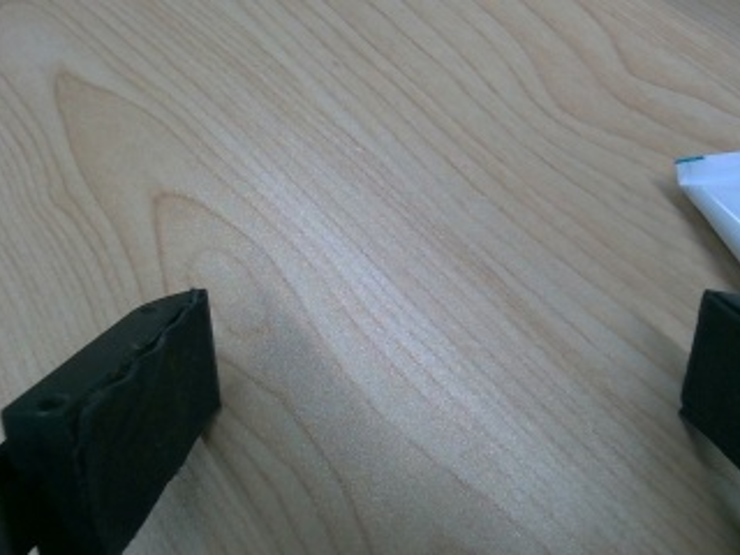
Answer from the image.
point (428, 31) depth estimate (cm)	14.6
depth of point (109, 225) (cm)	12.1
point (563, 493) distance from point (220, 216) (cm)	9.3
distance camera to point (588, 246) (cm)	10.9
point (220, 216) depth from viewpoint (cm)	12.0
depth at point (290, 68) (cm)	14.2
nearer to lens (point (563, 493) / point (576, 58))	point (563, 493)
